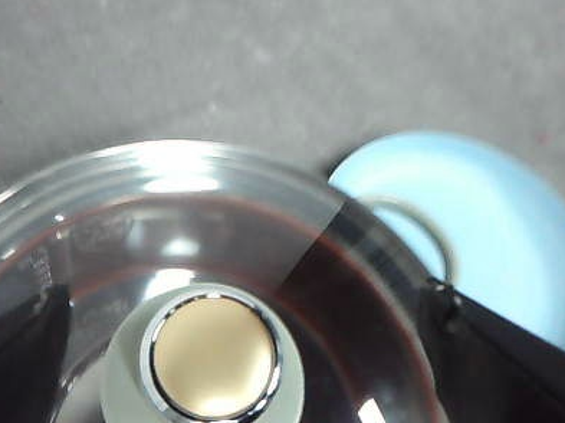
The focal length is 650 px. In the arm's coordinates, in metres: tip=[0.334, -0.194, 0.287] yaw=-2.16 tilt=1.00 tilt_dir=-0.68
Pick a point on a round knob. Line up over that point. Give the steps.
Round knob: pixel (210, 361)
Spot straight below the gripper: (211, 418)
Offset right in the picture ≈ 0.000 m
Offset up in the picture ≈ 0.017 m
Picture right, in the arm's axes = (cos(yaw), sin(yaw)) = (cos(-2.16), sin(-2.16)) = (-0.556, -0.831)
Picture up, in the arm's axes = (-sin(yaw), cos(yaw)) = (0.831, -0.556)
Move = offset right × picture right + offset up × picture up = 0.000 × (-0.556, -0.831) + 0.017 × (0.831, -0.556) = (0.014, -0.009) m
New position = tip + move = (0.334, -0.194) + (0.014, -0.009) = (0.348, -0.203) m
Distance to move = √(0.014² + (-0.009)²) = 0.017 m
Lined up already (within 0.02 m)? 0.017 < 0.02, so yes
